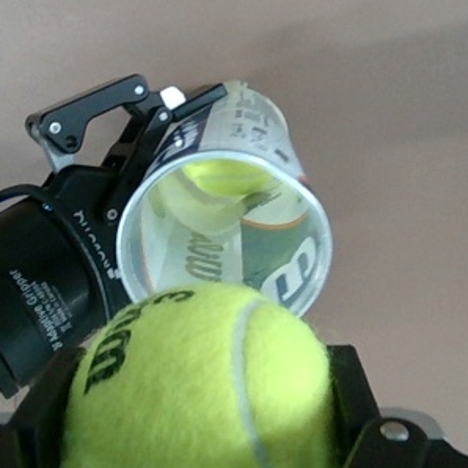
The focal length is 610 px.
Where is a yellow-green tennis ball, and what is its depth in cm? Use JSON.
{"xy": [201, 399], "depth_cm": 11.3}
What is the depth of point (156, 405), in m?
0.11
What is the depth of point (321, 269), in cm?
23.8
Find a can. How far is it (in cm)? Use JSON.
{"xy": [226, 209], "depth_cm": 28.8}
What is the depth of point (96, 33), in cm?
44.3
